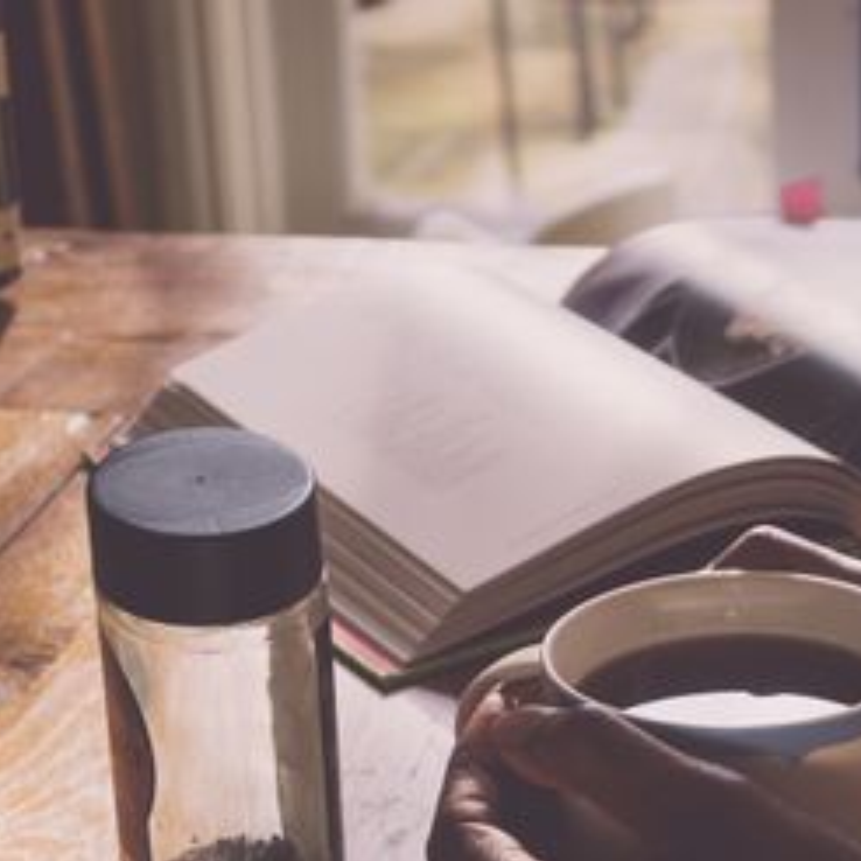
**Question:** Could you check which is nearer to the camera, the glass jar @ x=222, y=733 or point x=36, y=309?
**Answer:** The glass jar @ x=222, y=733 is in front.

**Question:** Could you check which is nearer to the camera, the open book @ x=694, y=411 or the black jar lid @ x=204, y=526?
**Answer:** The black jar lid is in front.

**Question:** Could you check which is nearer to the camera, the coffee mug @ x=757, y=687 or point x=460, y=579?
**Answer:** The coffee mug @ x=757, y=687 is in front.

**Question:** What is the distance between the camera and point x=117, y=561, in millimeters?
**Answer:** Roughly 991 millimeters.

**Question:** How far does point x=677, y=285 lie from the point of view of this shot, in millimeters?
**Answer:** That's 1460 millimeters.

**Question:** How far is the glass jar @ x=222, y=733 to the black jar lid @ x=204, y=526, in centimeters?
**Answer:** roughly 7.7 centimeters

